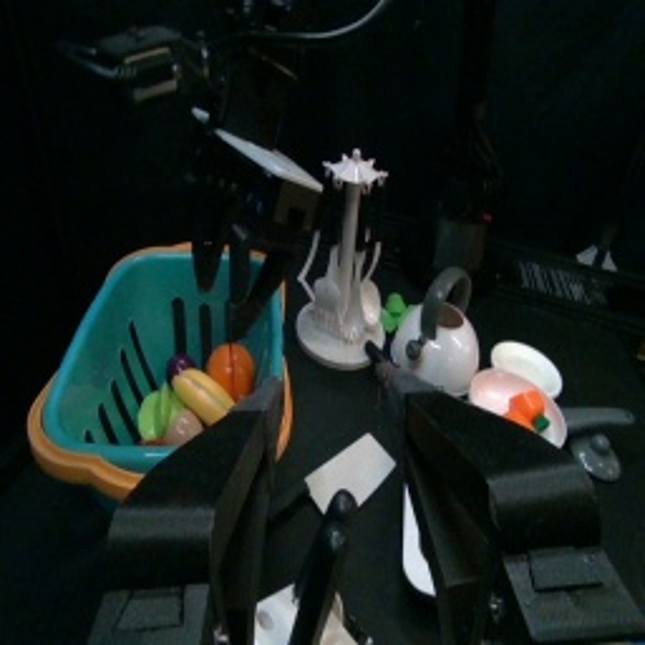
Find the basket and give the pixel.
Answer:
(112, 379)

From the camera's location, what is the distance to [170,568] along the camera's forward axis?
0.070 meters

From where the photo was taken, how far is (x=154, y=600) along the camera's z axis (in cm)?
7.0

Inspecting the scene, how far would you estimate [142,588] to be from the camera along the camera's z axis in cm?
7.0

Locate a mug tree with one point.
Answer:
(346,253)

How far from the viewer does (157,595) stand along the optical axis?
0.070 m

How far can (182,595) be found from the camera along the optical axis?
0.070 m

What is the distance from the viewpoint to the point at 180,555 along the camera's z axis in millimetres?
70

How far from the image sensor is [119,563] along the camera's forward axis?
0.229ft

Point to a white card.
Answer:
[341, 474]
